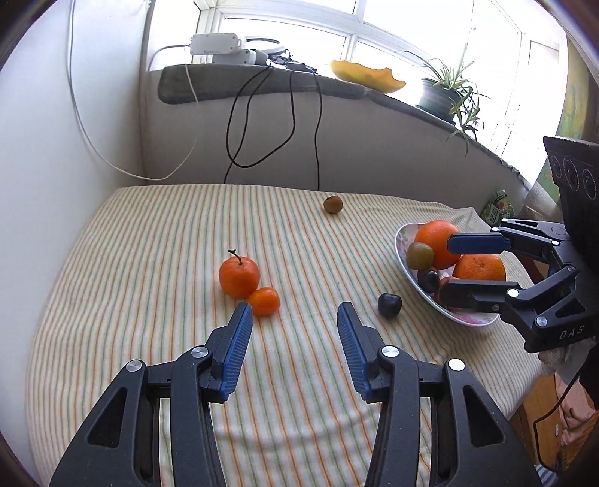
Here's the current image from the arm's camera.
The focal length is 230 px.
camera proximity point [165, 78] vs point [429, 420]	point [429, 420]
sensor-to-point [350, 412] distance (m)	0.13
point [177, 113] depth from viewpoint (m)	0.35
